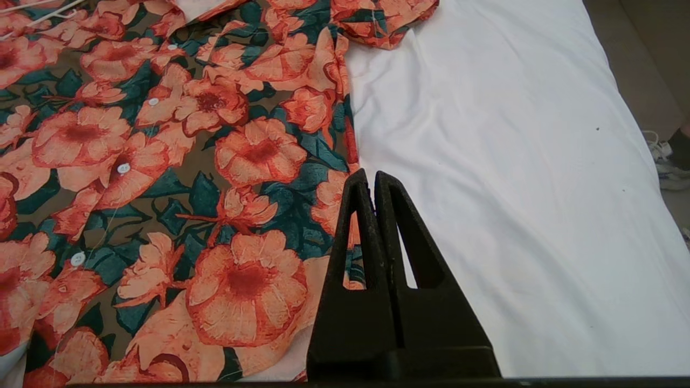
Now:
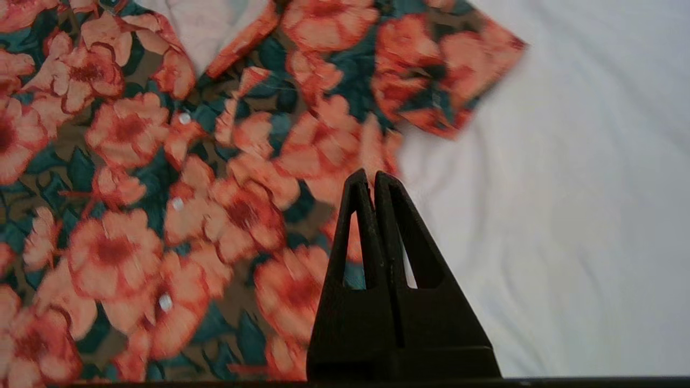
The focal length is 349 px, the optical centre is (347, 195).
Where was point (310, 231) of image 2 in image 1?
[270, 106]
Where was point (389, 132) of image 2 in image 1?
[338, 37]
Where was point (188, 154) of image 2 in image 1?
[171, 62]
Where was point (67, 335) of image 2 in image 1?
[9, 198]
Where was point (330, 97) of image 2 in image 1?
[293, 35]
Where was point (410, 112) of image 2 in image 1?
[354, 23]
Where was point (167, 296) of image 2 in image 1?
[126, 164]
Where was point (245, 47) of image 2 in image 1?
[229, 6]
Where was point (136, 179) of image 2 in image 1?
[119, 89]
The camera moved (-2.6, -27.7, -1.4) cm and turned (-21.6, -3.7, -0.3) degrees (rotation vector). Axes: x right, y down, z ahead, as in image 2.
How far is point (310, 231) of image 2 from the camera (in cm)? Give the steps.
Match in image 1: (270, 106)
Lens distortion: small
Corrected for the turn = (270, 106) rotated by (21.6, 3.7, 0.3) degrees = (282, -56)
Parallax in y = -56 - 231 = -287 px
Pixels from centre = -56 - 195 = -251 px
Depth = (focal length * move down - pixels from centre * move ahead) / parallax = (349 * (-27.7) - (-251) * (-1.4)) / (-287) = (-9667.3 - 351.4) / (-287) = -10018.7 / (-287) = 34.9 cm
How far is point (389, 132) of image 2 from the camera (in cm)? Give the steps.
Match in image 1: (338, 37)
Lens distortion: small
Corrected for the turn = (338, 37) rotated by (21.6, 3.7, 0.3) degrees = (363, -166)
Parallax in y = -166 - 132 = -298 px
Pixels from centre = -166 - 195 = -361 px
Depth = (focal length * move down - pixels from centre * move ahead) / parallax = (349 * (-27.7) - (-361) * (-1.4)) / (-298) = (-9667.3 - 505.4) / (-298) = -10172.7 / (-298) = 34.1 cm
